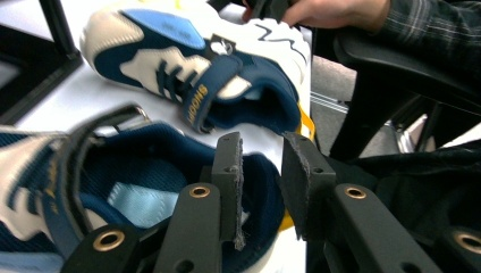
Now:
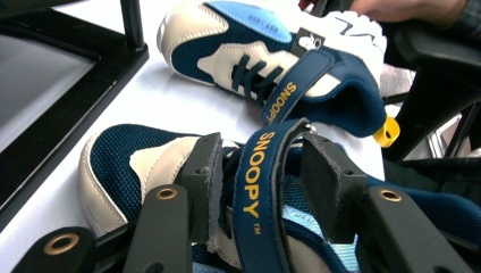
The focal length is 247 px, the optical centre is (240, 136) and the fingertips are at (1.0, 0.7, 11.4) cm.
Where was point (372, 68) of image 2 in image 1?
[288, 71]
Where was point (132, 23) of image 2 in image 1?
[58, 30]
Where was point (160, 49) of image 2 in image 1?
[84, 56]
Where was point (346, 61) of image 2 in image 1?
[258, 65]
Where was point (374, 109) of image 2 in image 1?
[290, 108]
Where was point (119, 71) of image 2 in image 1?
[46, 78]
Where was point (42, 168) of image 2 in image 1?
out of view
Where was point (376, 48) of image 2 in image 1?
[295, 52]
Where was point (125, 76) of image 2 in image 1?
[54, 84]
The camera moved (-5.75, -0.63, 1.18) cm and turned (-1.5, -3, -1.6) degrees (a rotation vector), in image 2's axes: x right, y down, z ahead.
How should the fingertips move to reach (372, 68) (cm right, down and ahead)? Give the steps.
In image 1: (288, 71)
Lens distortion: small
Without the rotation = (288, 71) rotated by (1.5, 3, 1.6) degrees = (304, 65)
Shift in x = 304 − 372 = -68 px
Pixels from centre = 304 − 240 = 64 px
Depth = (focal length × move right − pixels from centre × move ahead) / shift = (247 × (-5.75) − 64 × 1.18) / (-68) = (-1420.25 − 75.52) / (-68) = -1495.77 / (-68) = 22.0 cm
Right of the camera = (x − centre x) × depth / focal length = (372 − 240) × 22.0 / 247 = 11.8 cm
Down from the camera = (y − centre y) × depth / focal length = (68 − 136) × 22.0 / 247 = -6.1 cm
From the fingertips = (right, down, depth) − fingertips = (11.8, -6.1, 22.0) − (1.0, 0.7, 11.4) = (10.8, -6.8, 10.6) cm
Between the fingers? no
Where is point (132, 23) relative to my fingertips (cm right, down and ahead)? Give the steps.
In image 1: (58, 30)
Lens distortion: small
Without the rotation = (58, 30) rotated by (1.5, 3, 1.6) degrees = (78, 21)
Shift in x = 78 − 132 = -54 px
Pixels from centre = 78 − 240 = -162 px
Depth = (focal length × move right − pixels from centre × move ahead) / shift = (247 × (-5.75) − (-162) × 1.18) / (-54) = (-1420.25 − (-191.16)) / (-54) = -1229.09 / (-54) = 22.8 cm
Right of the camera = (x − centre x) × depth / focal length = (132 − 240) × 22.8 / 247 = -10.0 cm
Down from the camera = (y − centre y) × depth / focal length = (23 − 136) × 22.8 / 247 = -10.4 cm
From the fingertips = (right, down, depth) − fingertips = (-10.0, -10.4, 22.8) − (1.0, 0.7, 11.4) = (-11.0, -11.1, 11.4) cm
Between the fingers? no
